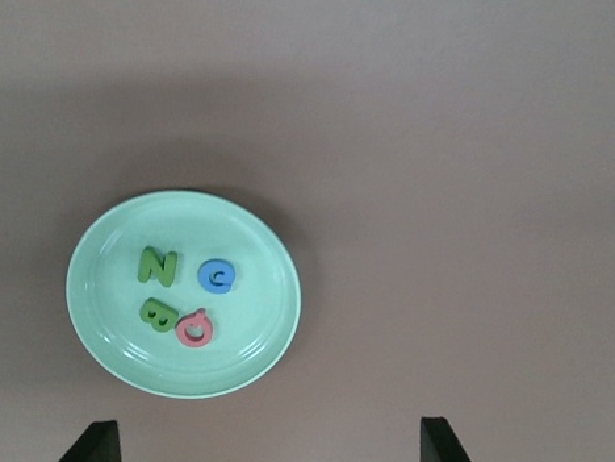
**What's the camera depth reading for point (455, 124) (centimeters)? Number only.**
41.7

**I need the actual distance from point (103, 286) to point (523, 263), not the on-screen one. Give it in centimeters. Number only.**
37.7

**From where this photo was taken, how far away is point (92, 146) (centimeters)? Number only.**
40.9

**I'm wondering how far point (451, 148) is from point (92, 146). Give it in centimeters. Number only.**
29.3

